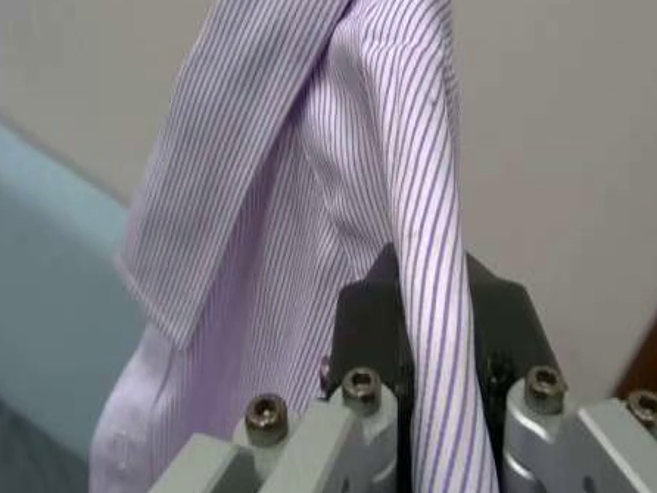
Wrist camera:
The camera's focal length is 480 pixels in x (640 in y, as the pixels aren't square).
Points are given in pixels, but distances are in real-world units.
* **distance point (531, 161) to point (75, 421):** 942 mm
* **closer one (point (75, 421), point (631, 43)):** point (631, 43)
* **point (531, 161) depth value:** 667 mm
